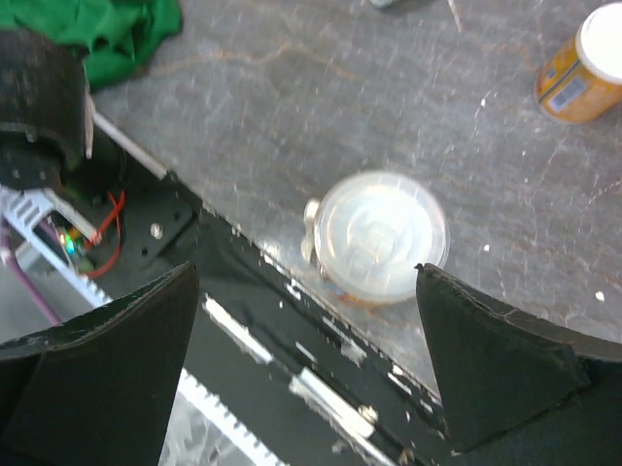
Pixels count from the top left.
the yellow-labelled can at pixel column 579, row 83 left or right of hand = Right.
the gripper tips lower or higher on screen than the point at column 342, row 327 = Higher.
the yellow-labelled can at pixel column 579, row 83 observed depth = 30.1 cm.
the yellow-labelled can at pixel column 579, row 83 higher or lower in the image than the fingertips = Higher.
